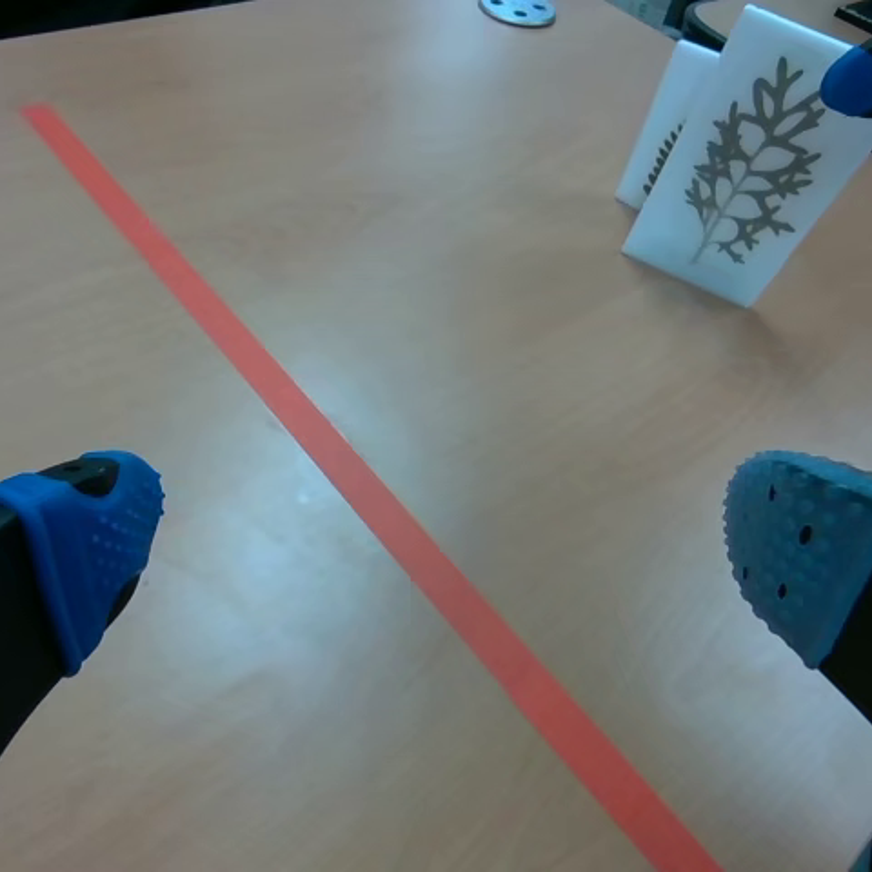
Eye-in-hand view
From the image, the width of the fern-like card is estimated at 0.083 m.
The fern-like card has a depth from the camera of 0.397 m.
